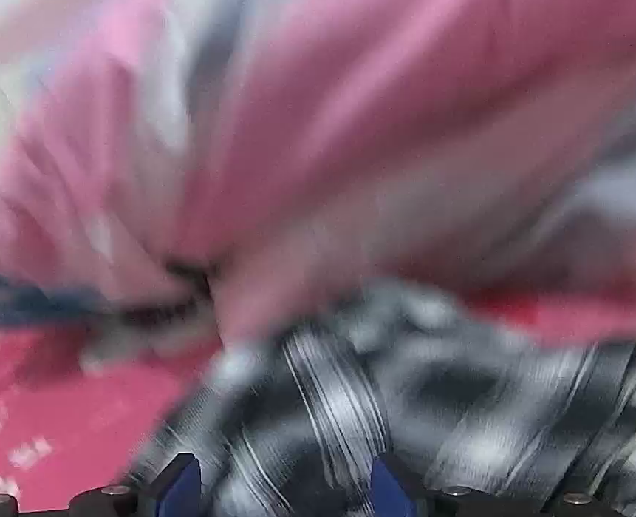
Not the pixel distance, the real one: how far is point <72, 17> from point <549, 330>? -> 1309 millimeters
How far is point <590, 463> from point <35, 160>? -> 412 millimeters
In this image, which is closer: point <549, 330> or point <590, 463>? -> point <590, 463>
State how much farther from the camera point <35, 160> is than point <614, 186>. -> 112 millimeters
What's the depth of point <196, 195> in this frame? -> 352 millimeters
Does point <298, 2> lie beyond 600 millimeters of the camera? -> no
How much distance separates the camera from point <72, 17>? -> 1182 millimeters
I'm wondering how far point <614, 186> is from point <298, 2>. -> 200 millimeters
